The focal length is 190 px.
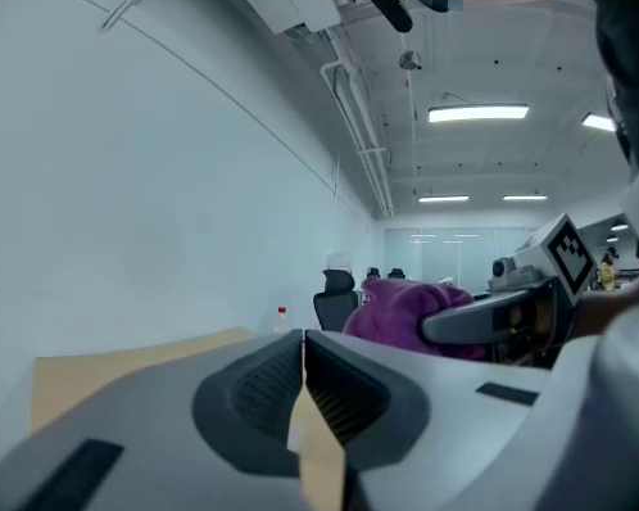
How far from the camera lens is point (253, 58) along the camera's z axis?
3.208ft

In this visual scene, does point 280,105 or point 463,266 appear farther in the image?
point 463,266

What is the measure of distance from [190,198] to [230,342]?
72.8 centimetres

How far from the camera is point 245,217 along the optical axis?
3.680 feet

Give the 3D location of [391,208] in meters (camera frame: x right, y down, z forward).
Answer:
(1.724, -1.077, 4.387)

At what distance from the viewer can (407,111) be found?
239.2cm

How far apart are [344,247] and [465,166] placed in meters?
3.367

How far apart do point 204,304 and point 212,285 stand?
10.8 cm

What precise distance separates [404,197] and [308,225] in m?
3.923

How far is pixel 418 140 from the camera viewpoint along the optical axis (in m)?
2.988

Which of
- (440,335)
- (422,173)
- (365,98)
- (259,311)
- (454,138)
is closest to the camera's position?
(440,335)

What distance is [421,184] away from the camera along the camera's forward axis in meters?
4.214

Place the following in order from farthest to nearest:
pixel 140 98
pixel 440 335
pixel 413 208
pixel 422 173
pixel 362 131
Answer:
pixel 413 208
pixel 422 173
pixel 362 131
pixel 140 98
pixel 440 335

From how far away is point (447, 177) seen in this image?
3.690m

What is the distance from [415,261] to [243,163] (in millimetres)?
4561

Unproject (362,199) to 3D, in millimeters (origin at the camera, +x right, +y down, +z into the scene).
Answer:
(872, -1102, 3745)

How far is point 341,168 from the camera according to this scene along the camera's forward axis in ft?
8.848

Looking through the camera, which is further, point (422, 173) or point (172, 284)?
point (422, 173)

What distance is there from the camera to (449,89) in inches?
71.80

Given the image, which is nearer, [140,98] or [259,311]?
[140,98]

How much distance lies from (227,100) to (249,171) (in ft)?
1.556

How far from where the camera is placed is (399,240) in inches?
189.53

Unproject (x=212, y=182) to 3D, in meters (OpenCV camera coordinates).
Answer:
(-0.563, -0.377, 0.882)
